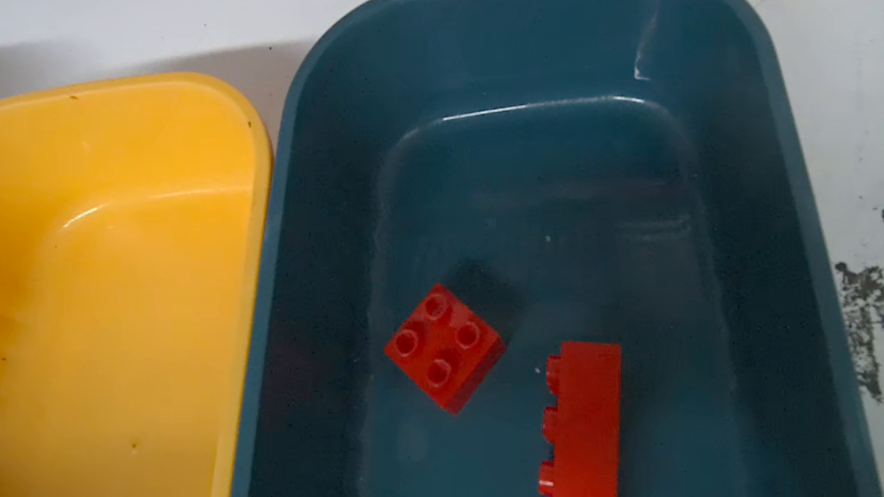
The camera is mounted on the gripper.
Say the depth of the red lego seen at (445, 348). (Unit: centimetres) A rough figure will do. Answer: 22 cm
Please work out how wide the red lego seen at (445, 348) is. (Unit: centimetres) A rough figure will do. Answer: 3 cm
